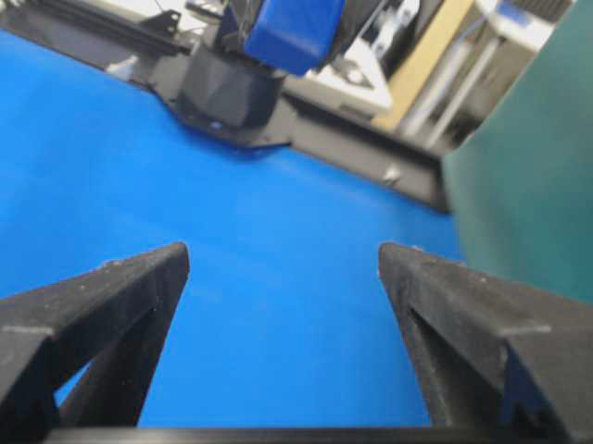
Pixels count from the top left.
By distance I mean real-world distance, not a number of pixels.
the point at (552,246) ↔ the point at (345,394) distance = 30 cm.
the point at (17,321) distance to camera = 9 cm.
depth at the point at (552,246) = 67 cm.
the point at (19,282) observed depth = 47 cm.
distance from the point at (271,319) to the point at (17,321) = 49 cm.
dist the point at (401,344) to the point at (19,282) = 37 cm.
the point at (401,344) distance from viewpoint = 63 cm.
